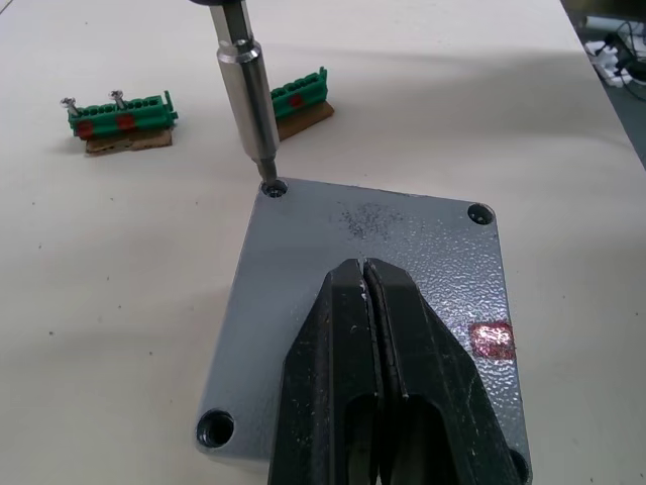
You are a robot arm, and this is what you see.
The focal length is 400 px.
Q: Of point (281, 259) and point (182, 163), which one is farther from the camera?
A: Point (182, 163).
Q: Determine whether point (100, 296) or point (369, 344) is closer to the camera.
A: Point (369, 344).
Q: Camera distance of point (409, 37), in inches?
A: 11.2 inches.
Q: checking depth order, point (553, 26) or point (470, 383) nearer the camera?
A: Point (470, 383).
